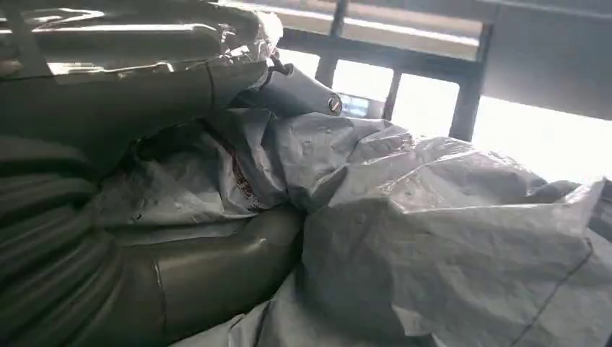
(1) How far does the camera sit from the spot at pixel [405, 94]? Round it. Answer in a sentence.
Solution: The spot at pixel [405, 94] has a depth from the camera of 6 feet.
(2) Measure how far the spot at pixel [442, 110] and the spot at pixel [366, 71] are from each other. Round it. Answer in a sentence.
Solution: The estimated distance from the spot at pixel [366, 71] to the spot at pixel [442, 110] is 2 feet.
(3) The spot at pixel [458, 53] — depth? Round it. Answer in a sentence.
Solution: The spot at pixel [458, 53] appears at a camera distance of 6 feet.
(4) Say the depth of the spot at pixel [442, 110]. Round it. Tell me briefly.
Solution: The spot at pixel [442, 110] sits 6 feet from the camera.
